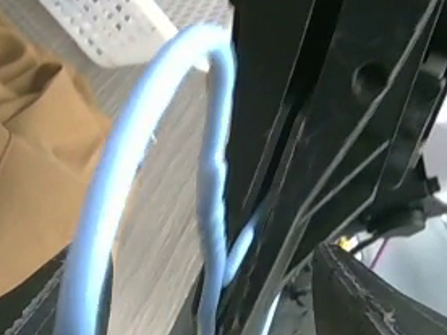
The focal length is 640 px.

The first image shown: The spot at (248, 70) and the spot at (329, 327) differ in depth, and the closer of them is the spot at (329, 327).
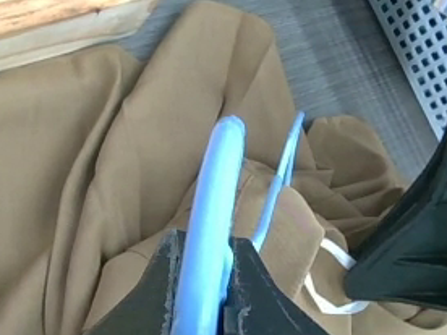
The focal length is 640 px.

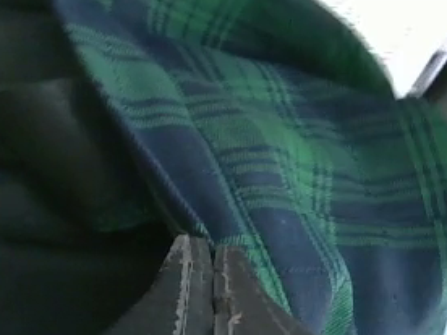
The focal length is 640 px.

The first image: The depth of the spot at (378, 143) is 183 mm.
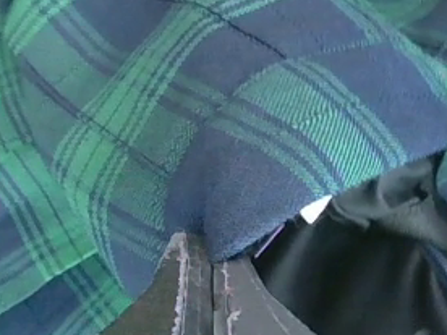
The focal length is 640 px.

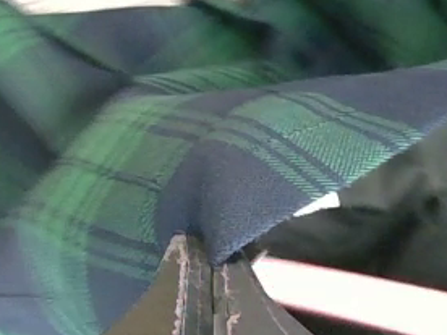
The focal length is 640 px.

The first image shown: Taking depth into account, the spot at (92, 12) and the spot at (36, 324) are 364 mm apart.
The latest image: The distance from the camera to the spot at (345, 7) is 352 mm.
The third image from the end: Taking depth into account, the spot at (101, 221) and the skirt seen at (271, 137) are 65 mm apart.
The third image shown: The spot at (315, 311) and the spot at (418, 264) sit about 79 mm from each other.
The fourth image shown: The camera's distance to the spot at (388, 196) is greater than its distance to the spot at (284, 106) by 141 mm.
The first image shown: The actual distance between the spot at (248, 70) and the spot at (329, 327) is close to 69 mm.
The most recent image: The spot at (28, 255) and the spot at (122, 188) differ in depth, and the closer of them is the spot at (122, 188).
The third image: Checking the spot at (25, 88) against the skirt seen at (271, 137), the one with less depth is the spot at (25, 88).
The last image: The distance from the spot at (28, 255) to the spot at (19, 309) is 26 mm.
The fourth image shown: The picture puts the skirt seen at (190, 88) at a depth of 187 mm.
